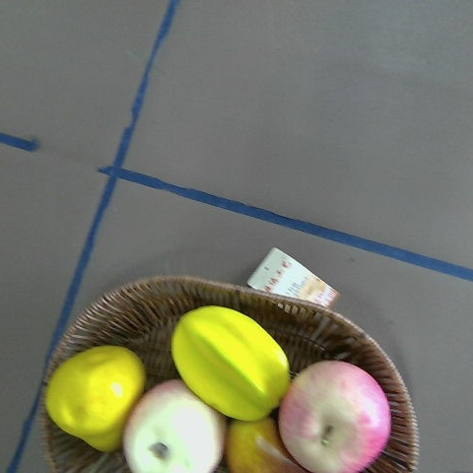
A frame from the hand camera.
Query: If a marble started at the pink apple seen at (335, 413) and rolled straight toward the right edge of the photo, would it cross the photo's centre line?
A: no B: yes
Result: A: no
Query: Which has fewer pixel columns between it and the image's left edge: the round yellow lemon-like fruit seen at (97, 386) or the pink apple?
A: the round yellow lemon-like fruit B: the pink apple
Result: A: the round yellow lemon-like fruit
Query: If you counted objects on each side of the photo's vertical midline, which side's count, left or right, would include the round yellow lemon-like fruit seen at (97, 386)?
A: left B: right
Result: A: left
